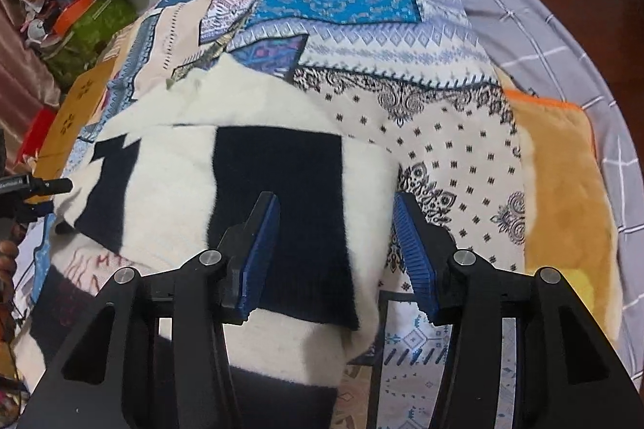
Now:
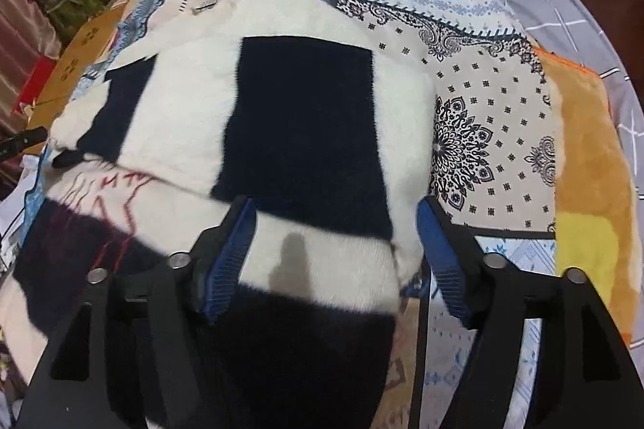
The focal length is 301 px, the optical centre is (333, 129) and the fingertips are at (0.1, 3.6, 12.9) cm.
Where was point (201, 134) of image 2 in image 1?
[186, 229]
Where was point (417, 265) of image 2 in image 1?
[367, 343]
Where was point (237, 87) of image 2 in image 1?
[215, 181]
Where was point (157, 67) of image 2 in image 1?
[140, 153]
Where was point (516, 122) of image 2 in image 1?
[482, 181]
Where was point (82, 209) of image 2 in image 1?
[82, 285]
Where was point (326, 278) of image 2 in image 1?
[287, 359]
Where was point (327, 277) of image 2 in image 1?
[288, 358]
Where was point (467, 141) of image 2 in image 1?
[428, 209]
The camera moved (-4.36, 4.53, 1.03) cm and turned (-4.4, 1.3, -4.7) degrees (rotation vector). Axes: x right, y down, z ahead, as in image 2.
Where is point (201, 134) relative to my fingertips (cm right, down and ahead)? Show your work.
Same point in image 1: (186, 229)
Lens distortion: too large to triangulate
Depth by eye ≈ 19.2 cm
Right of the camera ≈ -9.1 cm
Down from the camera ≈ 0.4 cm
Offset = (right, down, depth) - fingertips = (-9.1, 0.4, 19.2) - (0.1, 3.6, 12.9) = (-9.2, -3.2, 6.3) cm
Is that point where the fingertips would close? no
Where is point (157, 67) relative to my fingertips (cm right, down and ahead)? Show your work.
Same point in image 1: (140, 153)
Lens distortion: too large to triangulate
Depth by eye ≈ 24.5 cm
Right of the camera ≈ -16.8 cm
Down from the camera ≈ -5.9 cm
Offset = (right, down, depth) - fingertips = (-16.8, -5.9, 24.5) - (0.1, 3.6, 12.9) = (-16.9, -9.5, 11.6) cm
Is that point where the fingertips would close? no
